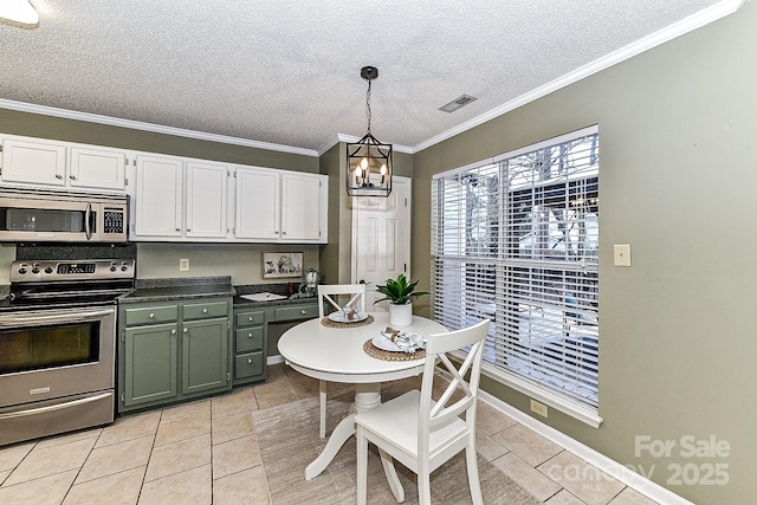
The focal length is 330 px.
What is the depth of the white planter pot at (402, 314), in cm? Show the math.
Opposite edges: (400, 304), (400, 327)
Actual span ≈ 16.3 cm
Span in pixels = 327 - 304 = 23 px
Depth = focal length · actual span / span in pixels = 330 · 16.3 / 23 = 233.9 cm
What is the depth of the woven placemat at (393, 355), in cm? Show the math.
Opposite edges: (363, 346), (424, 357)
Actual span ≈ 33.0 cm
Span in pixels = √((424 - 363)² + (357 - 346)²) = 62 px
Depth = focal length · actual span / span in pixels = 330 · 33.0 / 62 = 175.6 cm
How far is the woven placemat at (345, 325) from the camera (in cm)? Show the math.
Opposite edges: (321, 323), (374, 320)
Actual span ≈ 38.3 cm
Span in pixels = √((374 - 321)² + (323 - 320)²) = 53 px
Depth = focal length · actual span / span in pixels = 330 · 38.3 / 53 = 238.5 cm
